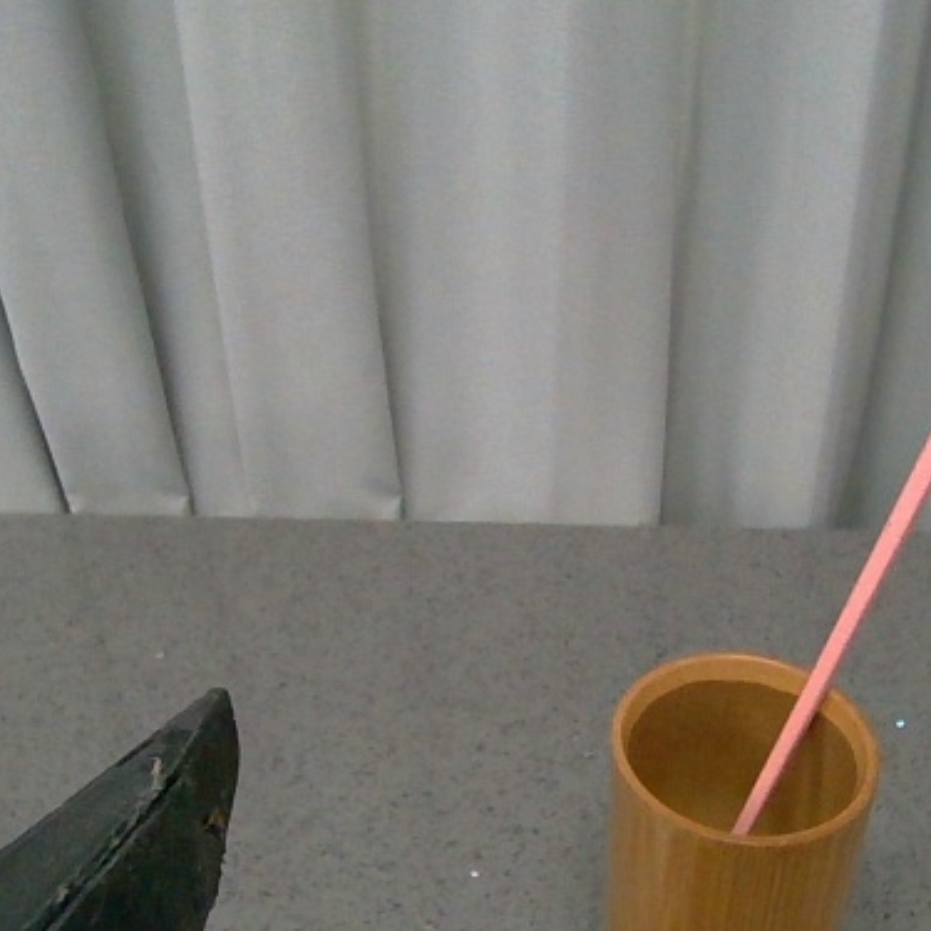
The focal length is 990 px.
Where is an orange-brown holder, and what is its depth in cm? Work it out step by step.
Position in the image: (738, 857)
Opposite edges: (610, 862), (853, 870)
Size in pixels = √((853 − 610)² + (870 − 862)²) = 243 px
True size ≈ 7.5 cm
Distance = focal length × true size / size in pixels = 990 × 7.5 / 243 = 30.6 cm
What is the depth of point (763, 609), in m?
0.572
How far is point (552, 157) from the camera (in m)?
0.528
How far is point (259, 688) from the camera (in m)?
0.514
